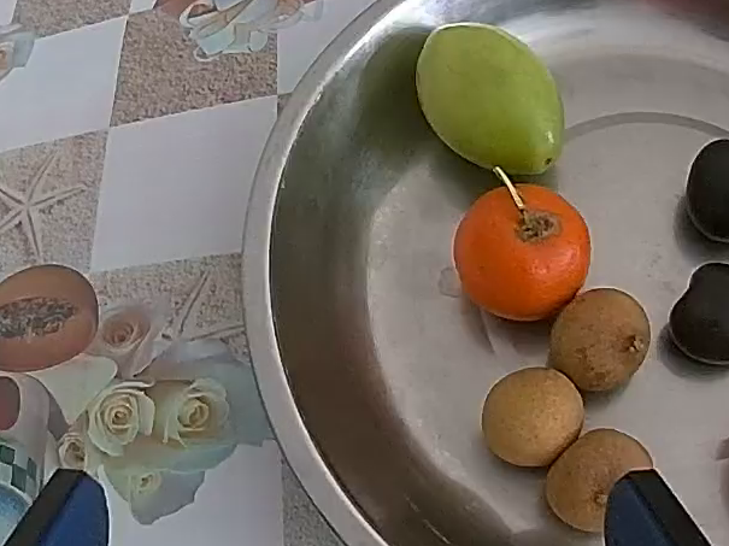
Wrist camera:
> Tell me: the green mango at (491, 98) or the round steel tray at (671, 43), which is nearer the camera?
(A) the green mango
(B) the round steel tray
A
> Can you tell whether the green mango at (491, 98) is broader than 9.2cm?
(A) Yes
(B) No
B
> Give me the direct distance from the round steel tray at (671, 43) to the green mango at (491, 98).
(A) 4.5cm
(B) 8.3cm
B
